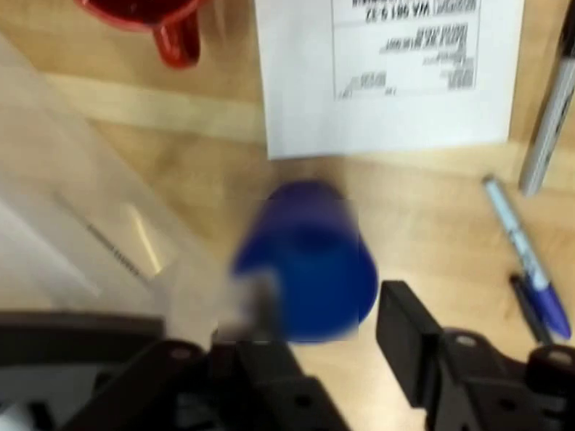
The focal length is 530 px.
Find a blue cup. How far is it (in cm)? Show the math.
Pixel: (327, 287)
Opposite edges: (263, 206), (359, 323)
Apparent span = sqrt((359 - 263)^2 + (323 - 206)^2) = 151 px
Physical span ≈ 9.2 cm
Distance = focal length * physical span / apparent span = 530 * 9.2 / 151 = 32.3 cm
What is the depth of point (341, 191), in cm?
35.7
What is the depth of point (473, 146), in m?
0.329
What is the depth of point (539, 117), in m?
0.314
